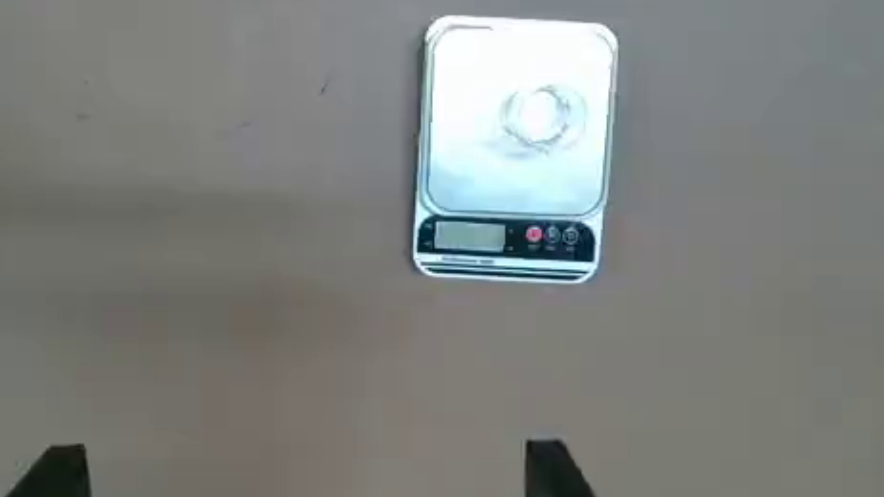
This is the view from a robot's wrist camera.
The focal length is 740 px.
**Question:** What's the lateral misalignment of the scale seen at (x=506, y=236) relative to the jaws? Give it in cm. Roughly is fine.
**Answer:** right: 13cm

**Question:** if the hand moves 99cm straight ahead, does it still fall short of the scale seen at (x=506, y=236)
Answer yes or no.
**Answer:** no

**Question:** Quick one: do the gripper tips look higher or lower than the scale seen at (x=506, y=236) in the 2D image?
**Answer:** lower

